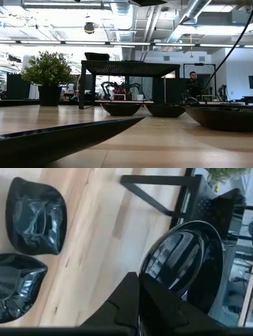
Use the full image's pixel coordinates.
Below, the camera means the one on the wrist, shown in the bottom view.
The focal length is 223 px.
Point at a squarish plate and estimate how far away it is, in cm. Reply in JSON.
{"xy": [35, 215], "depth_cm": 27.3}
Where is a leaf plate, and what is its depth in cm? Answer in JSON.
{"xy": [1, 287], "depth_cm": 25.1}
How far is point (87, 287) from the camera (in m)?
0.40
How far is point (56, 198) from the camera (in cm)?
28.4
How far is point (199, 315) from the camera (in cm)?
6.5
